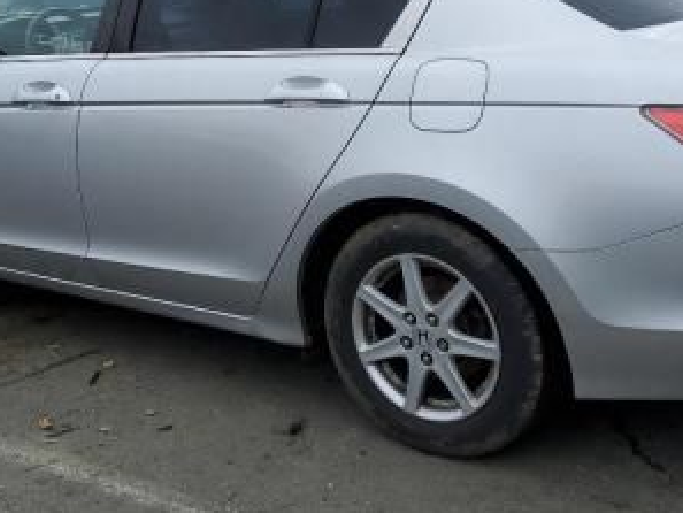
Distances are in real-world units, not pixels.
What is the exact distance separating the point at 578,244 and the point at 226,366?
1654mm

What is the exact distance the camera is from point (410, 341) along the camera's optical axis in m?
3.56

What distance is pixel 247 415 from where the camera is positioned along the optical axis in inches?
159

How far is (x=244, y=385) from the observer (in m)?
4.25

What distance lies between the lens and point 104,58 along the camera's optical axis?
4.10 m

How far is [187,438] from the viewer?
3890mm

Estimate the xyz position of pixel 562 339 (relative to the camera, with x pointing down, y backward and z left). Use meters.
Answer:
(0.21, -3.31, -0.57)

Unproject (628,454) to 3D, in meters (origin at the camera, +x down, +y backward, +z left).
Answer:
(0.55, -3.64, -0.81)

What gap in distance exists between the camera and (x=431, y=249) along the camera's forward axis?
3.38m

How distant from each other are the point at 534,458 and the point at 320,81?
1.21 meters

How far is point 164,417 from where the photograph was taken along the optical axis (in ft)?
13.2

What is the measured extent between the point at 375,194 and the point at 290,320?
58 cm

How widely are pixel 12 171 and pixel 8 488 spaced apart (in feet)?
4.04

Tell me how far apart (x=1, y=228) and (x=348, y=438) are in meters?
1.55

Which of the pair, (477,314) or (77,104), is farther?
(77,104)

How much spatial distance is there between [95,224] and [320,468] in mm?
1160

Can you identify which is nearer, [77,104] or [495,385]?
[495,385]

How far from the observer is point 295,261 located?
3.69m

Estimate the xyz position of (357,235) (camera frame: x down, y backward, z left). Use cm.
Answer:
(-6, -354, -4)

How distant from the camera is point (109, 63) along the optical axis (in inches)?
160
